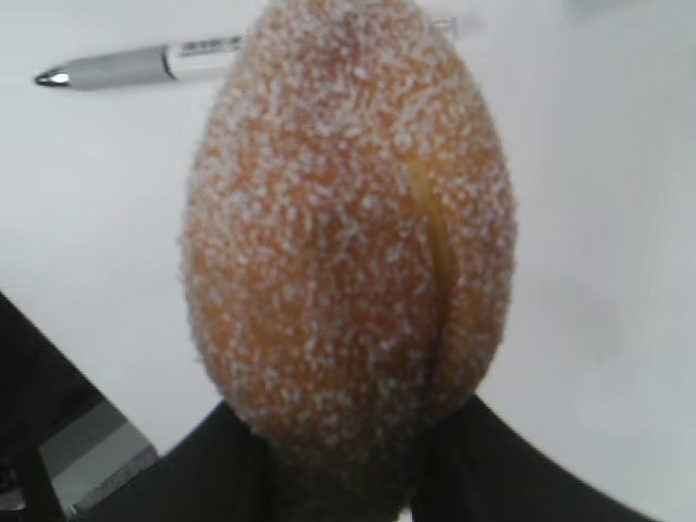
Prompt: Depth-wise, which is further back, the surface at (120, 153) or the surface at (336, 256)?
Response: surface at (120, 153)

Prompt: Say the depth of the surface at (301, 223). Use mm. Number only.
Response: 69

Prompt: Pick the nearer of the surface at (662, 284) and the surface at (378, 268).
Response: surface at (378, 268)

